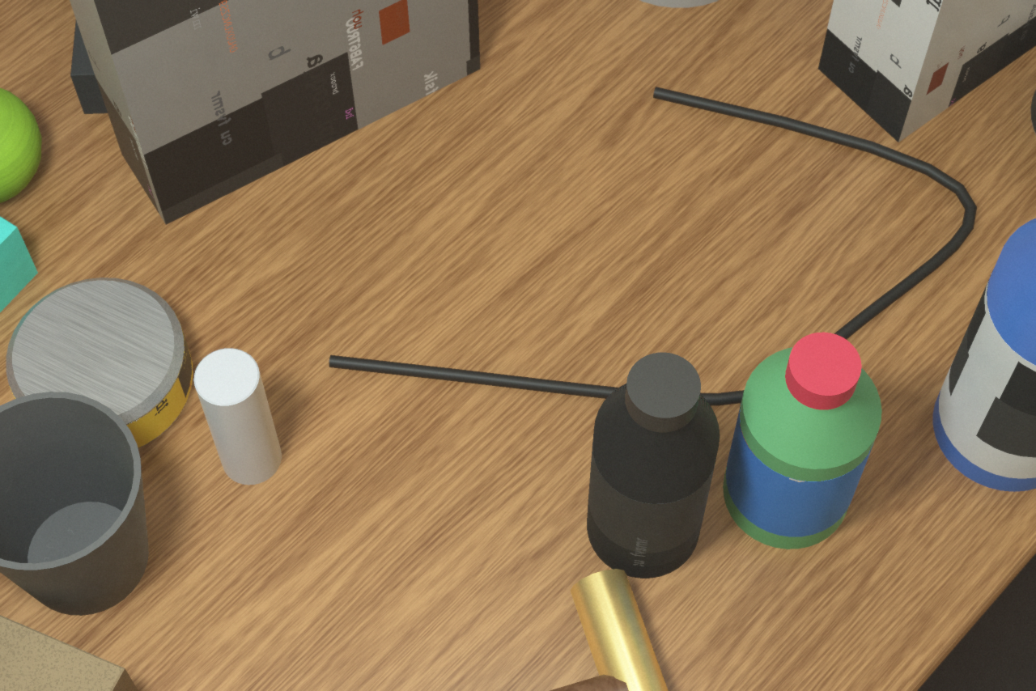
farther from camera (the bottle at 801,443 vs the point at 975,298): the point at 975,298
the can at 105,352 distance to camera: 85 cm
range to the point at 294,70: 89 cm
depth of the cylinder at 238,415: 80 cm
